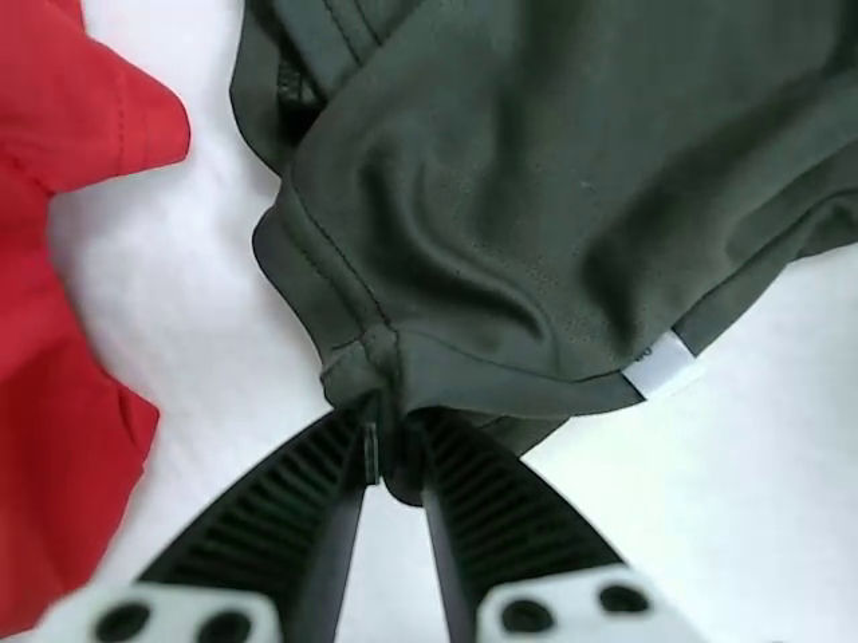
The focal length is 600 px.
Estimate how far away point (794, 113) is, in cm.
14.4
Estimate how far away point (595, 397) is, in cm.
16.4
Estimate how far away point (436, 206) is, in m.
0.152
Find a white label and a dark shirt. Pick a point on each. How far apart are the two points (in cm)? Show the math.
White label: pixel (666, 369), depth ≈ 16.4 cm
Dark shirt: pixel (536, 201), depth ≈ 15.4 cm
Difference in the image plane ≈ 5.7 cm
Depth difference = 16.4 − 15.4 = 1.0 cm
Distance = √(difference in the image plane² + depth difference²) = √(5.7² + 1.0²) = 5.8 cm
